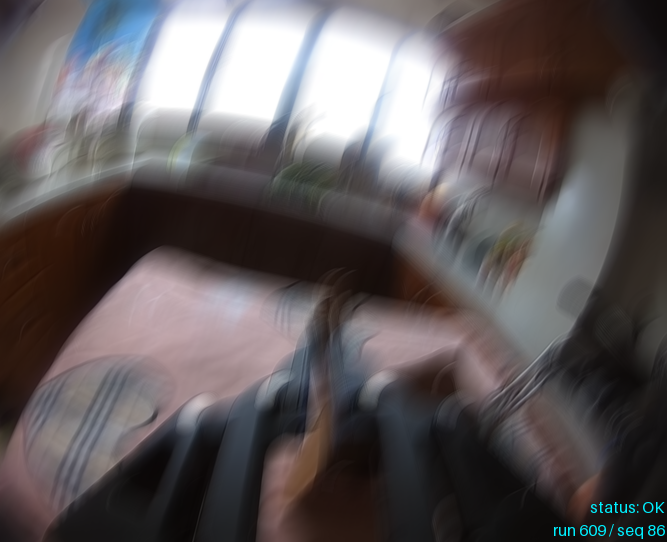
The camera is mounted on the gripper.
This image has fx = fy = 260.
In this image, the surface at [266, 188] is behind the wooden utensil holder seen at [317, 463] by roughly 1162 millimeters.
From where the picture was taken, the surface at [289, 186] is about 1356 millimeters away.
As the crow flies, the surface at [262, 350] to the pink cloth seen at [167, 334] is 144 millimeters.
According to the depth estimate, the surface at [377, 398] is 73 millimeters from the camera.
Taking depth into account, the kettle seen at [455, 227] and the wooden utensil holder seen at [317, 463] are 1462 millimeters apart.
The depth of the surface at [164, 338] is 307 millimeters.
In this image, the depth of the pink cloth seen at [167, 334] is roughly 317 millimeters.
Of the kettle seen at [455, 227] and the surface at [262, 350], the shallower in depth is the surface at [262, 350].
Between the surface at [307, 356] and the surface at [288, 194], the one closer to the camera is the surface at [307, 356].
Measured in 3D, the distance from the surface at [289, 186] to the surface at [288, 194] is 157 millimeters.
